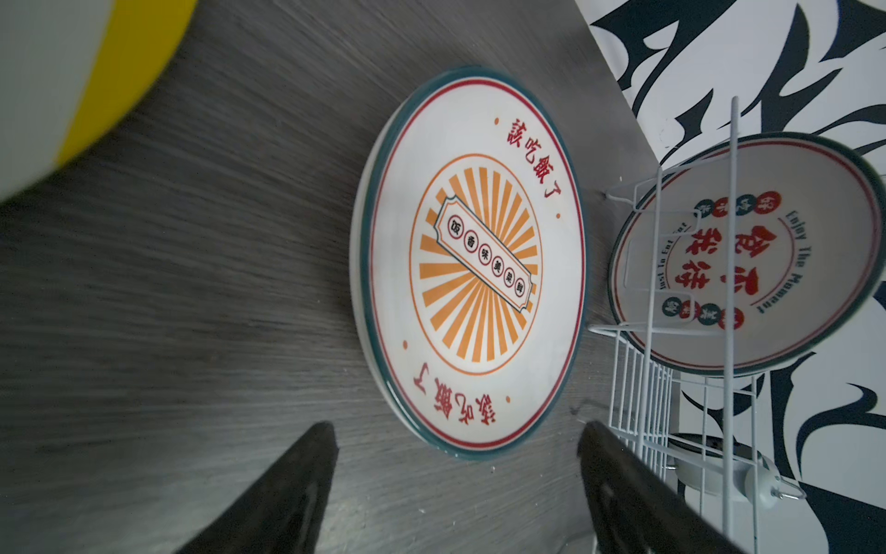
Input: The sunburst plate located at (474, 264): how do the jaws need to move on all three axes to get there, in centimeters? No need to be exact.
Output: right 1 cm, then up 1 cm, then forward 10 cm
